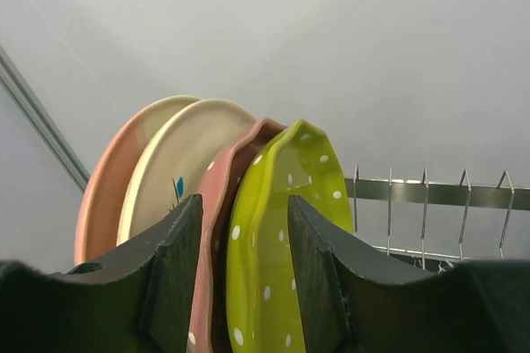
Q1. Does the cream plate located at (174, 162) lie closer than 3.6 cm to the tips of the claw? Reply YES or NO.
A1. NO

